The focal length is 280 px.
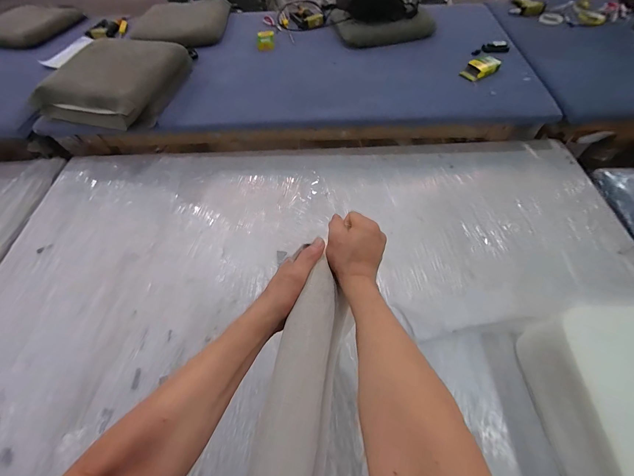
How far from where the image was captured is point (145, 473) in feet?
0.905

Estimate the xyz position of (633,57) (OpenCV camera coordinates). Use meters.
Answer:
(1.291, -0.737, 1.162)

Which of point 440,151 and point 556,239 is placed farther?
point 440,151

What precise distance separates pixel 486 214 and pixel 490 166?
0.232 meters

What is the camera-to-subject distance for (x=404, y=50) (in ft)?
4.050

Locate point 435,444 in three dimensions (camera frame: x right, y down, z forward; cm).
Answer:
(9.8, 17.0, 23.4)

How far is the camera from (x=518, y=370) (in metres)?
0.692

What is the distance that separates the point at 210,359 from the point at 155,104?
1066mm

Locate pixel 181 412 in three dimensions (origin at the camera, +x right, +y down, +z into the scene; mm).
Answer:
(-144, 186, 303)

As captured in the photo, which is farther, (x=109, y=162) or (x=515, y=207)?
(x=109, y=162)

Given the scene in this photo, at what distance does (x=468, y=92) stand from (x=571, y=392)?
102.4 centimetres

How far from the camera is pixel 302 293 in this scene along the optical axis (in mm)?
379

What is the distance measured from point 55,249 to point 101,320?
36.1 cm

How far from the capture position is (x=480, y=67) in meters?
1.129

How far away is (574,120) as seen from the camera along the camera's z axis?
1012 millimetres

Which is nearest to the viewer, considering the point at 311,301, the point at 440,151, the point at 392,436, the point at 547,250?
the point at 392,436

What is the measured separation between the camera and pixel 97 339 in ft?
2.577

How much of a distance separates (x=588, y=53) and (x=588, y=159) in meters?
0.442

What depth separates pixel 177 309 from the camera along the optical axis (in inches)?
32.62

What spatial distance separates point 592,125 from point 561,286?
69.6 cm

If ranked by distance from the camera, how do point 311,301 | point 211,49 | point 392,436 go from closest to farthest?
1. point 392,436
2. point 311,301
3. point 211,49

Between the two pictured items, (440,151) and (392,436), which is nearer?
(392,436)

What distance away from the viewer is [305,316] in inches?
13.88
